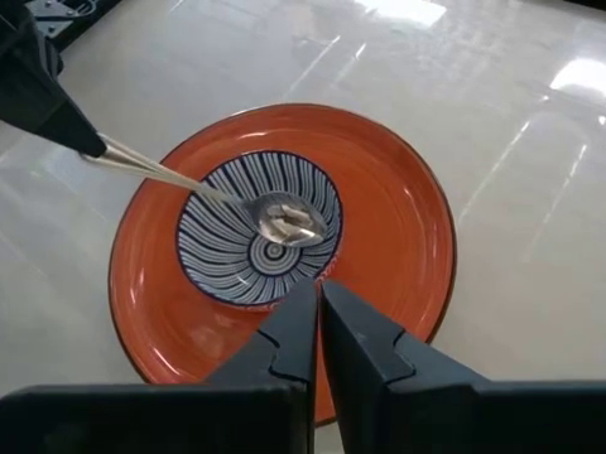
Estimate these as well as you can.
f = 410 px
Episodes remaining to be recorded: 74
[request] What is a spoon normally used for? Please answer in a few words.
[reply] Eating, stirring or serving food
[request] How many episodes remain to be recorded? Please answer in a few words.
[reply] 74 episodes
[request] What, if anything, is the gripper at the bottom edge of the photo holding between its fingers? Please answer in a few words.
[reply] Nothing
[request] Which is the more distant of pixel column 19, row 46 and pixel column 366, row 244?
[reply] pixel column 366, row 244
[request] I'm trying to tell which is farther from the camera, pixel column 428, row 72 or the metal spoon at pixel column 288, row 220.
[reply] pixel column 428, row 72
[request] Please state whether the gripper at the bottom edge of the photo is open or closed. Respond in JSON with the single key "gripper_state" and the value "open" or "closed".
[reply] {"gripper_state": "closed"}
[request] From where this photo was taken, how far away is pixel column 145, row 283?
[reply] approximately 0.333 meters
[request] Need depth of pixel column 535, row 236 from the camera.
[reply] approximately 0.315 meters
